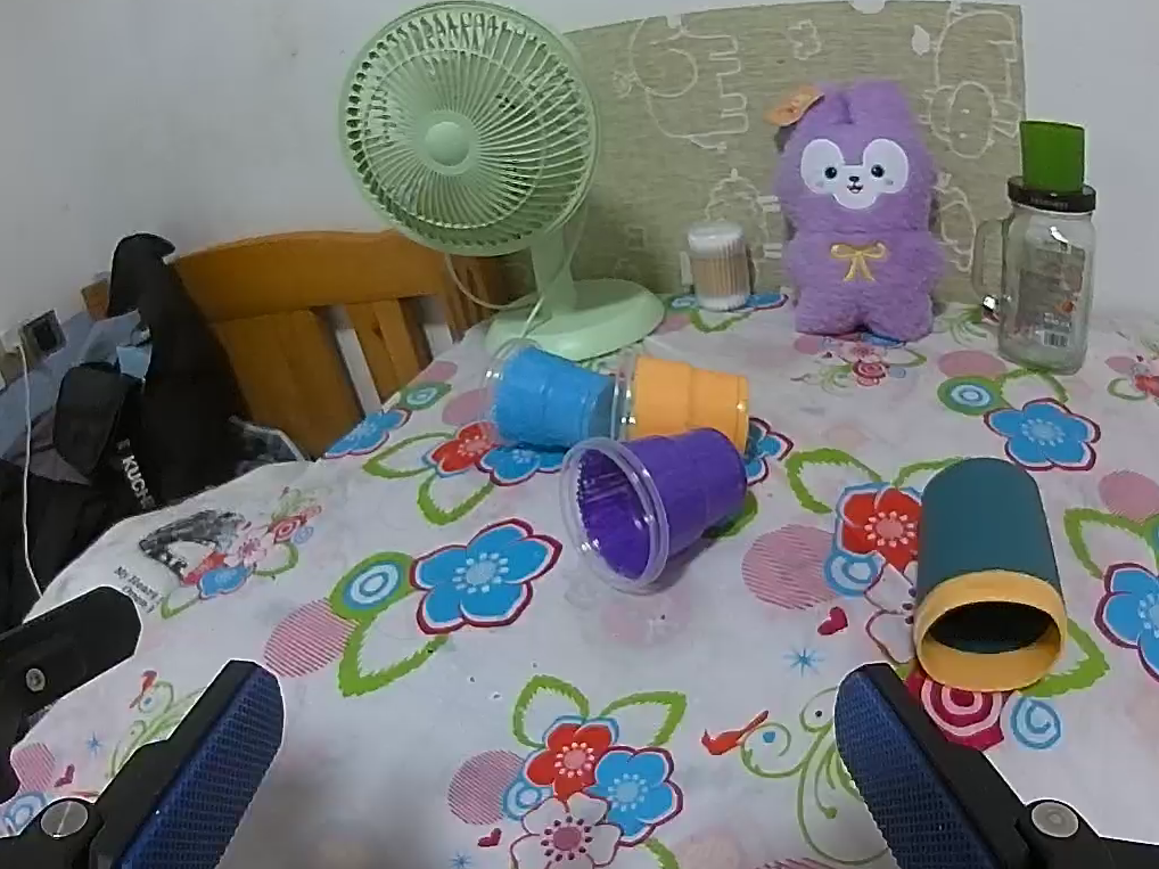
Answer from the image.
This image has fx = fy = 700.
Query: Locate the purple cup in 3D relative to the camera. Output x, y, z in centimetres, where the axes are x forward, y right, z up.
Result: (38.3, 3.6, -3.0)
